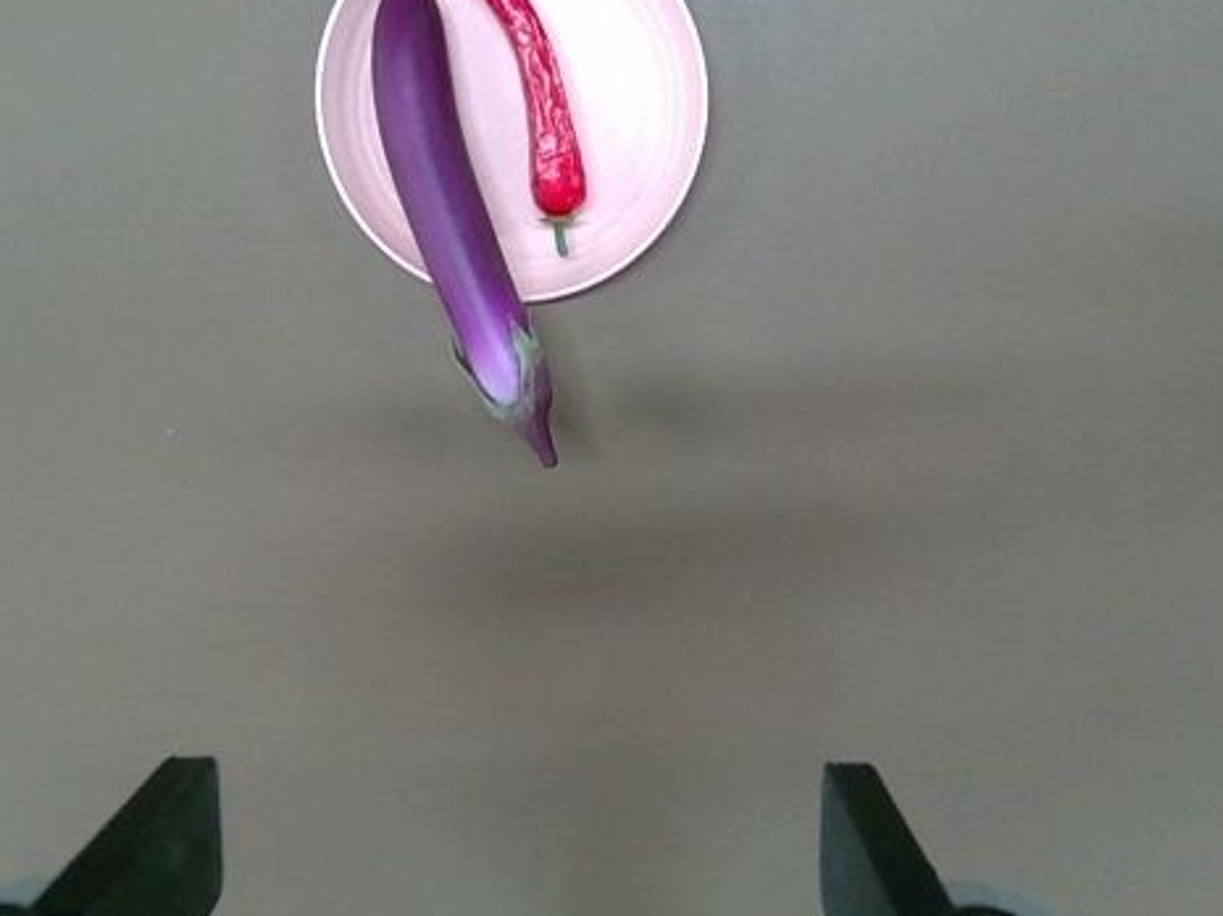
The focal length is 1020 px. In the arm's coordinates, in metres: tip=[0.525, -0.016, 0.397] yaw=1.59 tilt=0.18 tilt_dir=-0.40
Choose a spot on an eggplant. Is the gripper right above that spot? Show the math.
Eggplant: at (495, 348)
Where the gripper would land: (624, 328)
Gap right in the image ≈ -0.059 m
Gap up in the image ≈ 0.003 m
Image right, in the arm's axes = (cos(yaw), sin(yaw)) = (cos(1.59), sin(1.59)) = (-0.019, 1.000)
Image up, in the arm's axes = (-sin(yaw), cos(yaw)) = (-1.000, -0.019)
Move = gap right * image right + gap up * image up = -0.059 * (-0.019, 1.000) + 0.003 * (-1.000, -0.019) = (-0.002, -0.059) m
New position = tip + move = (0.525, -0.016) + (-0.002, -0.059) = (0.523, -0.075) m
Distance to move = sqrt((-0.002)^2 + (-0.059)^2) = 0.059 m
Lined up (within 0.02 m)? 0.059 >= 0.02, so no
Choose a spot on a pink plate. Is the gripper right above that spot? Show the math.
Pink plate: at (614, 11)
Where the gripper would land: (624, 328)
Gap right in the image ≈ -0.003 m
Gap up in the image ≈ 0.163 m
Image right, in the arm's axes = (cos(yaw), sin(yaw)) = (cos(1.59), sin(1.59)) = (-0.019, 1.000)
Image up, in the arm's axes = (-sin(yaw), cos(yaw)) = (-1.000, -0.019)
Move = gap right * image right + gap up * image up = -0.003 * (-0.019, 1.000) + 0.163 * (-1.000, -0.019) = (-0.163, -0.006) m
New position = tip + move = (0.525, -0.016) + (-0.163, -0.006) = (0.362, -0.022) m
Distance to move = sqrt((-0.163)^2 + (-0.006)^2) = 0.163 m
Lined up (within 0.02 m)? 0.163 >= 0.02, so no
